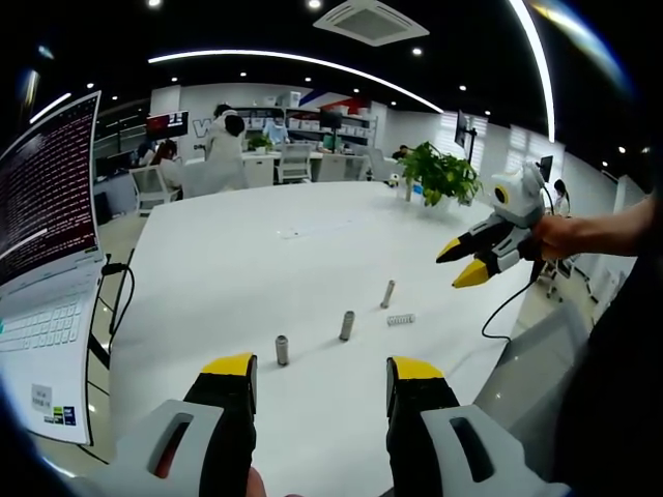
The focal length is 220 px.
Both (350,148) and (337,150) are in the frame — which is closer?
(337,150)

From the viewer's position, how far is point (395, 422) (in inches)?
2.58

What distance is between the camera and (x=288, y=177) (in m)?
2.991

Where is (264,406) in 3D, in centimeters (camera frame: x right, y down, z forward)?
(-7.6, 18.2, 21.7)

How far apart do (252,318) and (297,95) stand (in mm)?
6047

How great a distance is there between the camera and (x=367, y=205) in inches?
37.43

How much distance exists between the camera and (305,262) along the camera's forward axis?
505mm

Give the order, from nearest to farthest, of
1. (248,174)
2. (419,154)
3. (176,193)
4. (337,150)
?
(419,154) < (176,193) < (248,174) < (337,150)

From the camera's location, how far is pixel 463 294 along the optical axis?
442 millimetres

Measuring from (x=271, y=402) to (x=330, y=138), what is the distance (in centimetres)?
448.6

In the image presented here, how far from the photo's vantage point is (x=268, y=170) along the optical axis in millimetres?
2790

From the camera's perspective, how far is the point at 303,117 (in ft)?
16.078

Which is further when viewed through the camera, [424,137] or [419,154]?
[424,137]

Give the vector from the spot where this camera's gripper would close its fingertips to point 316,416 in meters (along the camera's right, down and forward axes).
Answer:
(-0.016, 0.133, 0.099)

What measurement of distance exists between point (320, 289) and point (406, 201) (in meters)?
0.872

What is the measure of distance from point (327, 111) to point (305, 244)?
13.553ft

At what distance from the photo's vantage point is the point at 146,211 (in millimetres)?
1745

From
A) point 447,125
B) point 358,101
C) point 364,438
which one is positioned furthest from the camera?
point 358,101

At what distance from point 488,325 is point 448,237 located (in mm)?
452

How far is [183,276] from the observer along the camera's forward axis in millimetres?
410

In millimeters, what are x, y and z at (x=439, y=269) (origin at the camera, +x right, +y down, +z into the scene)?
(301, 31, 529)

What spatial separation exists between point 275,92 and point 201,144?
2.395 meters

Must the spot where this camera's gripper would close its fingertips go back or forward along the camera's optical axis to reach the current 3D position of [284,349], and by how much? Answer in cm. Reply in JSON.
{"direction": "forward", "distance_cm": 13.9}

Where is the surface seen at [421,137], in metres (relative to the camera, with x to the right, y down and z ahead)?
(2.949, -3.787, 5.637)

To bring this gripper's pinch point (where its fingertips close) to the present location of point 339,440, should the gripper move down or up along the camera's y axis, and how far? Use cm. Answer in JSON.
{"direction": "down", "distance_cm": 15.2}

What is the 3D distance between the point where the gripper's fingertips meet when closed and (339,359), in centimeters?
19.8

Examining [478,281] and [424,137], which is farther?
[424,137]
